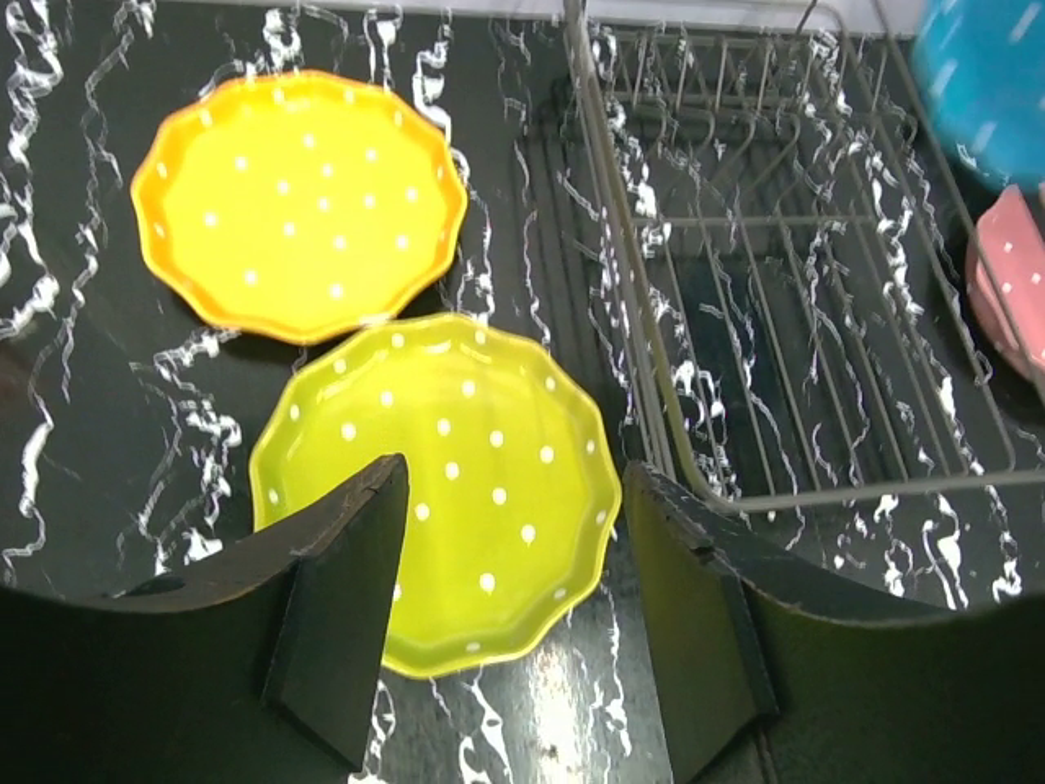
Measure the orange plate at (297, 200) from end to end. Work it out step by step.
Actual size: about 19.6 cm
Edge pixels: (137, 170), (456, 241)
Size in the image = sqrt((456 - 137)^2 + (241 - 170)^2) = 327 px
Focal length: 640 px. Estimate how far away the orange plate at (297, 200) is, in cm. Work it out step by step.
Distance = focal length * actual size / size in the image = 640 * 19.6 / 327 = 38.4 cm
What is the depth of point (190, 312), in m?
0.377
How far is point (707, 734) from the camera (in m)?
0.088
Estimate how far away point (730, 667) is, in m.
0.079
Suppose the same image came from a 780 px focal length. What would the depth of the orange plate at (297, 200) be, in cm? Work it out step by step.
Distance = focal length * actual size / size in the image = 780 * 19.6 / 327 = 46.8 cm
